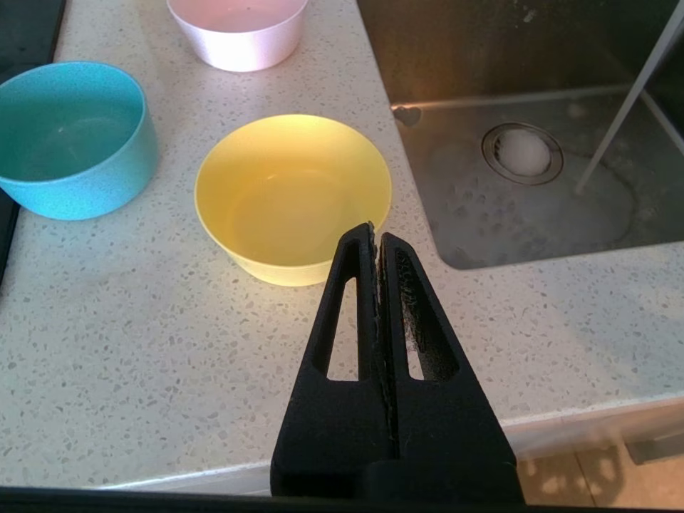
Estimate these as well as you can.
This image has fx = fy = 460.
- Distance between the spot at column 612, row 405 and the yellow bowl seen at column 293, row 195 please
(Unit: inches)
- 9.4 inches.
- How do the spot at column 625, row 269 and the spot at column 105, row 379 compare, which is closer to the camera?
- The spot at column 105, row 379.
- the yellow bowl seen at column 293, row 195 vs the spot at column 490, row 179, which is further away
- The spot at column 490, row 179.
